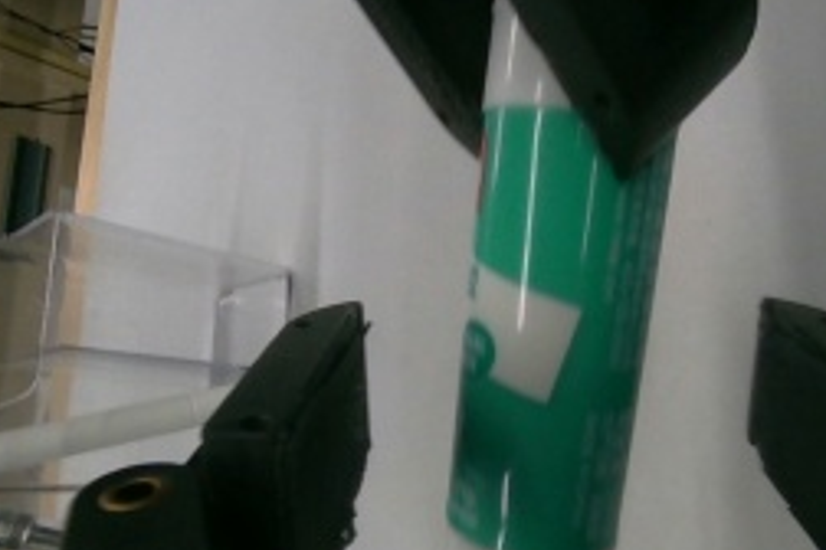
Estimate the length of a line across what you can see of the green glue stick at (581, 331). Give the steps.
Real size ≈ 2.2 cm
Endpoints: (471, 321), (644, 337)
Apparent size = √((644 − 471)² + (337 − 321)²) = 174 px
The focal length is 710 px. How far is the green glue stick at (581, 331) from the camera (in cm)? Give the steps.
Depth = focal length × real size ÷ apparent size = 710 × 2.2 ÷ 174 = 9.0 cm
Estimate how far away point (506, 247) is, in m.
0.087
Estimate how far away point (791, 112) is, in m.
0.160
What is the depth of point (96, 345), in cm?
21.8
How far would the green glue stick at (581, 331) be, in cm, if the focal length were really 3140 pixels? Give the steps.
Depth = focal length × real size ÷ apparent size = 3140 × 2.2 ÷ 174 = 39.7 cm
